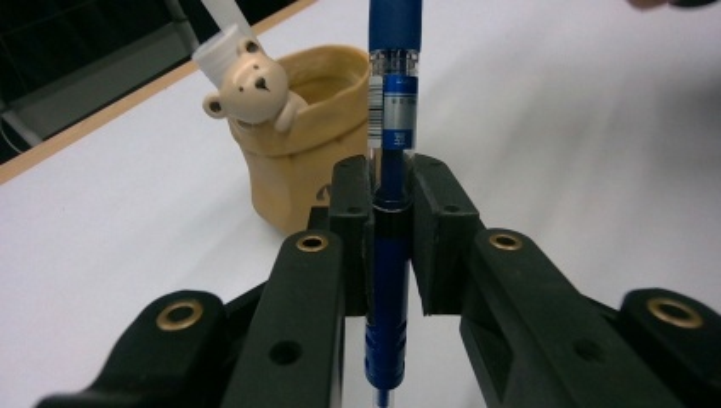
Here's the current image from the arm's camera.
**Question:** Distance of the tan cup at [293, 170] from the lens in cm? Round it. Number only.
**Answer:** 17

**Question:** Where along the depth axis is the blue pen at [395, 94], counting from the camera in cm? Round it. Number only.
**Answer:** 8

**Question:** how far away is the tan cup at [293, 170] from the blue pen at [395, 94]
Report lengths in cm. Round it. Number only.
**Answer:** 11

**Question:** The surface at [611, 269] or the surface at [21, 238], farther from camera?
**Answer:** surface at [21, 238]

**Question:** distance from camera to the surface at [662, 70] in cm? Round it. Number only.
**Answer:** 26

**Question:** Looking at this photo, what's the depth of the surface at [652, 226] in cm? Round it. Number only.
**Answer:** 18

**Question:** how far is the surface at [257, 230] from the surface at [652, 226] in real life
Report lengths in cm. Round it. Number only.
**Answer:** 21

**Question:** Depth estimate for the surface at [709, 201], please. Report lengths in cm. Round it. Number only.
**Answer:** 18

